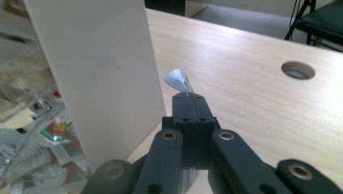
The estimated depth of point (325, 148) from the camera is 0.202 m.
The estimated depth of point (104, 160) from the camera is 0.191 m.
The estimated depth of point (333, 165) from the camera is 0.189 m.
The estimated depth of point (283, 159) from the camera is 0.200 m.
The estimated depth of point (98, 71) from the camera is 0.141 m.
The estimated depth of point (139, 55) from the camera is 0.170 m.
